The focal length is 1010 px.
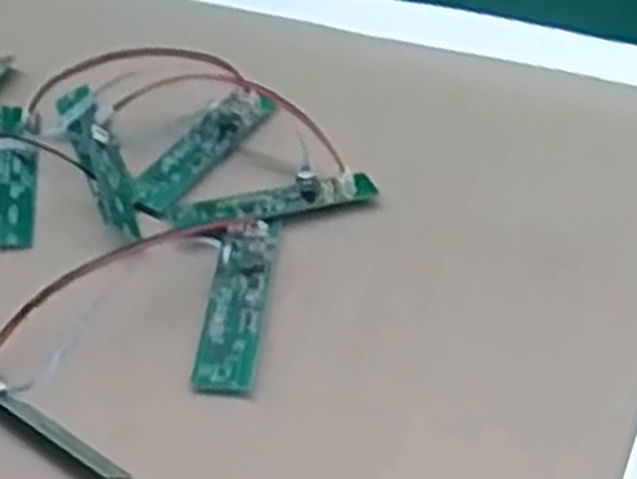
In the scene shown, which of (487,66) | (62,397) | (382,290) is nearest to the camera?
(62,397)

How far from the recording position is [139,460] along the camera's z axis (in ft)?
1.091

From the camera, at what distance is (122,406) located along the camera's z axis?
0.341 metres

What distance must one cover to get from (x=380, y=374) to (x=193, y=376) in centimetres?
6.6

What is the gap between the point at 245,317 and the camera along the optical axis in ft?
1.198

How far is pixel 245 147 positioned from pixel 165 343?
0.386 feet

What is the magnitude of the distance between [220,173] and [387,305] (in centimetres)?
10.4

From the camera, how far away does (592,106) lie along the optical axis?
557 mm

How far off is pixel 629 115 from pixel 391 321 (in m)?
0.254

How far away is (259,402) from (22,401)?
8.2cm

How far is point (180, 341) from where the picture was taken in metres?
0.361

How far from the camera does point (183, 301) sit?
1.215 ft

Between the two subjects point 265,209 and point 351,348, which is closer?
point 351,348

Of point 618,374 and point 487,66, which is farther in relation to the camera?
point 487,66

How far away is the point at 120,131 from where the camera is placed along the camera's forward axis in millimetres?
432

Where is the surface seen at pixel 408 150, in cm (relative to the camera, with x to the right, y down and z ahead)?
(4.6, -4.5, 52.8)

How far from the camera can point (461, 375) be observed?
356 mm

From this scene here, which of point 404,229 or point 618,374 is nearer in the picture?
point 618,374

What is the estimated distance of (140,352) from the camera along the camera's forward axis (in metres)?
0.353

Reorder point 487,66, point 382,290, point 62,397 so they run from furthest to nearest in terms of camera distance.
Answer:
point 487,66 → point 382,290 → point 62,397

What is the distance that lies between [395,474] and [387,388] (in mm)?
32

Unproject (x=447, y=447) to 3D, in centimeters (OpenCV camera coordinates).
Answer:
(4.3, 7.0, 33.8)

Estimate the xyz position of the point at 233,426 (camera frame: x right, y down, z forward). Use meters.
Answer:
(-0.029, 0.065, 0.344)
